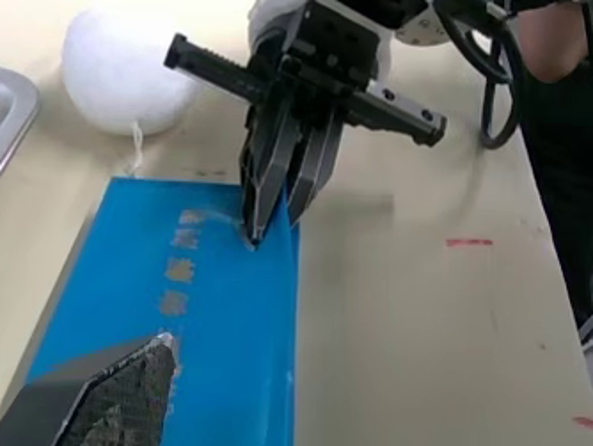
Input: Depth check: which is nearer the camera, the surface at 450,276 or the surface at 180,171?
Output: The surface at 450,276 is closer.
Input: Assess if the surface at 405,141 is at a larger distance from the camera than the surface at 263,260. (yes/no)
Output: yes
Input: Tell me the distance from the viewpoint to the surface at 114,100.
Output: The camera is 34.1 centimetres from the surface at 114,100.
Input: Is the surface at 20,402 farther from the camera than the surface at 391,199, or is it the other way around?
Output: The surface at 391,199.
